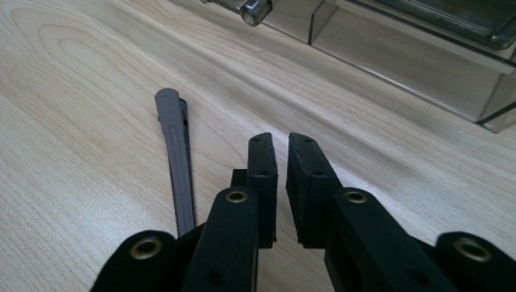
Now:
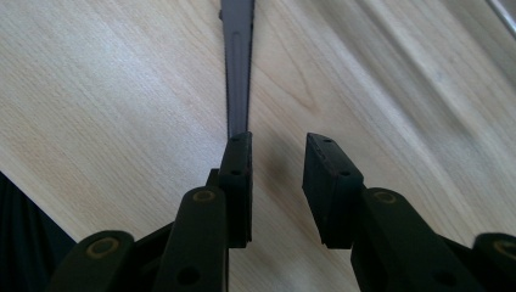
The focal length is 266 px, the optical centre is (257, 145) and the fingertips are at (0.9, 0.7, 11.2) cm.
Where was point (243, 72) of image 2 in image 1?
[182, 155]
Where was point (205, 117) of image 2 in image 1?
[152, 204]
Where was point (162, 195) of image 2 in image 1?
out of view
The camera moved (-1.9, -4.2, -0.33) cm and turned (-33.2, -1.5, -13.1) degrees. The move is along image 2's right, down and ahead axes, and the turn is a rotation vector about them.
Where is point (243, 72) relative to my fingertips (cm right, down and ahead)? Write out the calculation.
In image 1: (182, 155)
Lens distortion: small
Corrected for the turn = (182, 155) rotated by (33.2, 1.5, 13.1) degrees = (196, -35)
Parallax in y = -35 - 72 = -107 px
Pixels from centre = -35 - 145 = -180 px
Depth = (focal length · move down - pixels from centre · move ahead) / parallax = (266 · (-4.2) - (-180) · (-0.33)) / (-107) = (-1117.2 - 59.4) / (-107) = -1176.6 / (-107) = 11.0 cm
Right of the camera = (x - centre x) · depth / focal length = (243 - 257) · 11.0 / 266 = -0.6 cm
Down from the camera = (y - centre y) · depth / focal length = (72 - 145) · 11.0 / 266 = -3.0 cm
From the fingertips = (right, down, depth) - fingertips = (-0.6, -3.0, 11.0) - (0.9, 0.7, 11.2) = (-1.5, -3.7, -0.2) cm
Is that point where the fingertips would close? no
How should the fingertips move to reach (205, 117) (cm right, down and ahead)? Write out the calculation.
In image 1: (152, 204)
Lens distortion: small
Corrected for the turn = (152, 204) rotated by (33.2, 1.5, 13.1) degrees = (161, 19)
Parallax in y = 19 - 117 = -98 px
Pixels from centre = 19 - 145 = -126 px
Depth = (focal length · move down - pixels from centre · move ahead) / parallax = (266 · (-4.2) - (-126) · (-0.33)) / (-98) = (-1117.2 - 41.58) / (-98) = -1158.78 / (-98) = 11.8 cm
Right of the camera = (x - centre x) · depth / focal length = (205 - 257) · 11.8 / 266 = -2.3 cm
Down from the camera = (y - centre y) · depth / focal length = (117 - 145) · 11.8 / 266 = -1.2 cm
From the fingertips = (right, down, depth) - fingertips = (-2.3, -1.2, 11.8) - (0.9, 0.7, 11.2) = (-3.2, -1.9, 0.6) cm
Is that point where the fingertips would close? maybe
